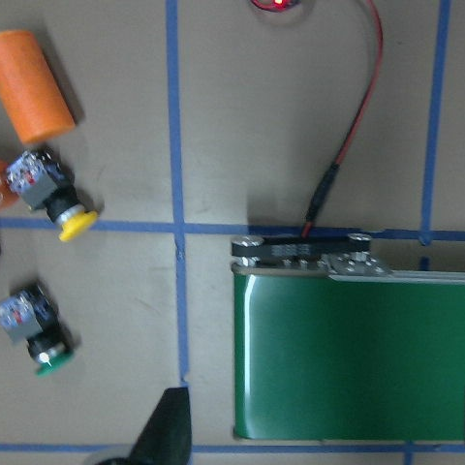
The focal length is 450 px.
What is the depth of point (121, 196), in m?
0.423
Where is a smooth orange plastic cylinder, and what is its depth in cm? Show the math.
Pixel: (11, 53)
Edge pixels: (0, 96), (50, 73)
Size in pixels = √((50 − 0)² + (96 − 73)²) = 55 px
Real size ≈ 4.3 cm
Distance = focal length × real size ÷ size in pixels = 450 × 4.3 ÷ 55 = 35.2 cm
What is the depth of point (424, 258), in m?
0.445
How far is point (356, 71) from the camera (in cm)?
40.5
